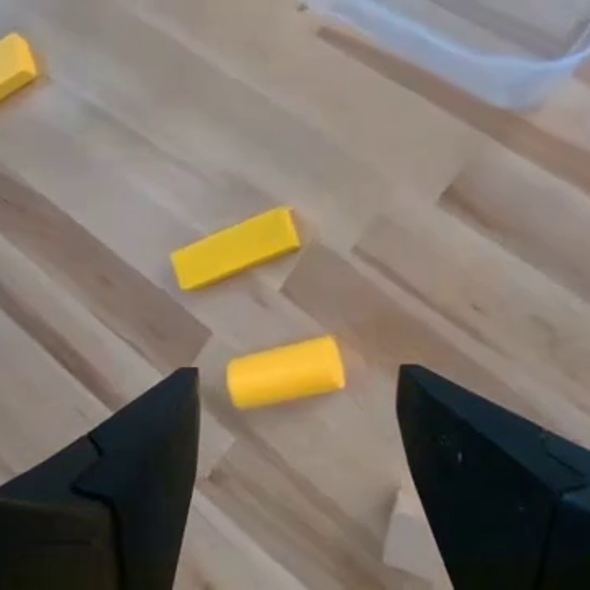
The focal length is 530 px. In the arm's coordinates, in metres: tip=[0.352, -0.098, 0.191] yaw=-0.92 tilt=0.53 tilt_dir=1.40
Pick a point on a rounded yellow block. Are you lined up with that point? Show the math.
Rounded yellow block: at (284, 369)
Spot straight below the gripper: (406, 336)
Offset right in the picture ≈ -0.063 m
Offset up in the picture ≈ -0.018 m
Picture right, in the arm's axes = (cos(yaw), sin(yaw)) = (cos(-0.92), sin(-0.92)) = (0.606, -0.796)
Picture up, in the arm's axes = (-sin(yaw), cos(yaw)) = (0.796, 0.606)
Move = offset right · picture right + offset up · picture up = -0.063 · (0.606, -0.796) + (-0.018) · (0.796, 0.606) = (-0.053, 0.039) m
Goal = tip + move = (0.352, -0.098) + (-0.053, 0.039) = (0.299, -0.059) m
Length of the move = √((-0.053)² + 0.039²) = 0.066 m
Lined up (within 0.02 m)? 0.066 ≥ 0.02, so no
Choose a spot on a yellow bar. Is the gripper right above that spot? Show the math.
Yellow bar: at (235, 246)
Spot straight below the gripper: (406, 336)
Offset right in the picture ≈ -0.094 m
Offset up in the picture ≈ 0.051 m
Picture right, in the arm's axes = (cos(yaw), sin(yaw)) = (cos(-0.92), sin(-0.92)) = (0.606, -0.796)
Picture up, in the arm's axes = (-sin(yaw), cos(yaw)) = (0.796, 0.606)
Move = offset right · picture right + offset up · picture up = -0.094 · (0.606, -0.796) + 0.051 · (0.796, 0.606) = (-0.016, 0.106) m
Goal = tip + move = (0.352, -0.098) + (-0.016, 0.106) = (0.336, 0.008) m
Length of the move = √((-0.016)² + 0.106²) = 0.107 m
Lined up (within 0.02 m)? 0.107 ≥ 0.02, so no
